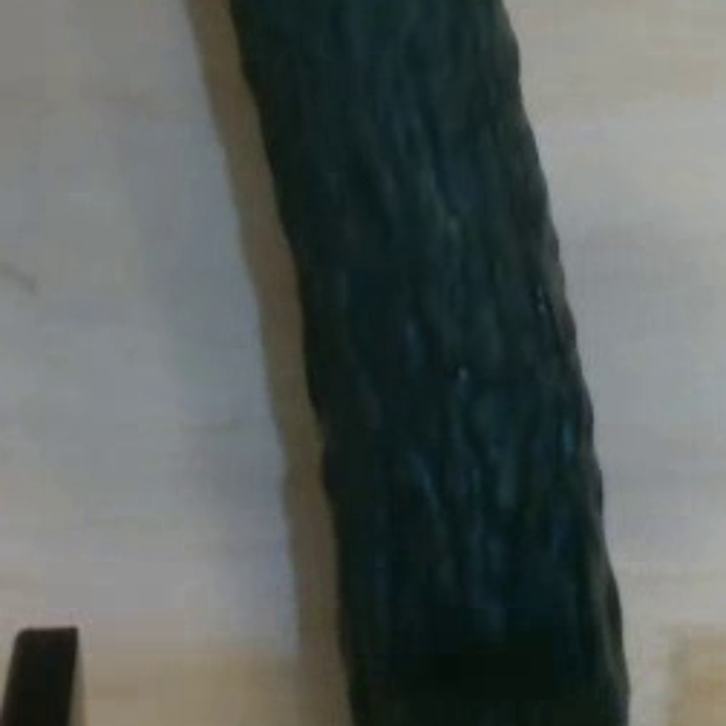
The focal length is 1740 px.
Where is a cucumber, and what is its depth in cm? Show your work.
Pixel: (427, 321)
Edges: (304, 333), (561, 285)
Size in the image = √((561 - 304)² + (333 - 285)²) = 261 px
Physical size ≈ 3.1 cm
Distance from the camera = focal length × physical size / size in the image = 1740 × 3.1 / 261 = 20.7 cm
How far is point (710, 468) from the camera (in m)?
0.229
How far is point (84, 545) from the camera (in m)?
0.233
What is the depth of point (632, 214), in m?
0.235
